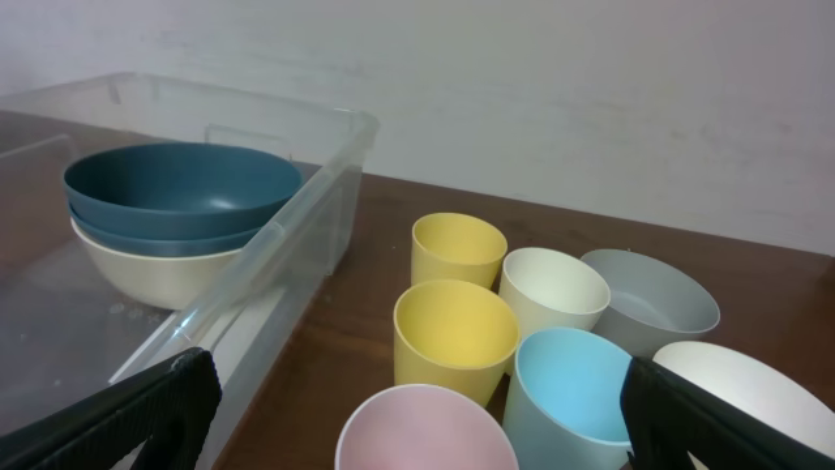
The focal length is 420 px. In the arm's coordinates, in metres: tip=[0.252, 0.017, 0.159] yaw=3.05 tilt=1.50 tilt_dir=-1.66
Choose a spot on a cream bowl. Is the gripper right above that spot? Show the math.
Cream bowl: at (137, 272)
Going straight down, the gripper lands: below the picture
Gap right in the picture ≈ -0.179 m
Gap up in the picture ≈ 0.165 m
Picture right, in the arm's axes = (cos(yaw), sin(yaw)) = (cos(3.05), sin(3.05)) = (-0.996, 0.091)
Picture up, in the arm's axes = (-sin(yaw), cos(yaw)) = (-0.091, -0.996)
Move = gap right * picture right + gap up * picture up = -0.179 * (-0.996, 0.091) + 0.165 * (-0.091, -0.996) = (0.163, -0.181) m
Target = tip + move = (0.252, 0.017) + (0.163, -0.181) = (0.415, -0.164) m
Length of the move = sqrt(0.163^2 + (-0.181)^2) = 0.244 m
Lined up (within 0.02 m)? 0.244 >= 0.02, so no
